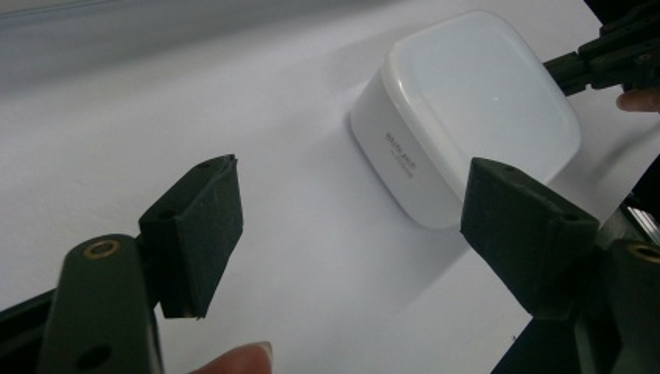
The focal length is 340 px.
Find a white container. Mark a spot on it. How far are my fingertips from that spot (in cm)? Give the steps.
Where the fingertips would meet: at (345, 172), depth: about 10.8 cm
White container: at (461, 100), depth: about 18.5 cm
Ahead = object depth - fingertip depth = 18.5 - 10.8 = 7.7 cm
Right of the fingertips: about 6.7 cm
Down from the fingertips: about -4.3 cm
Distance = sqrt(ahead^2 + right^2 + down^2) = sqrt(7.7^2 + 6.7^2 + (-4.3)^2) = 11.1 cm
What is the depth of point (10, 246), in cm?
14.4
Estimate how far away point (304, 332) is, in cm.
17.8
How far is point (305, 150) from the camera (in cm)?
21.4
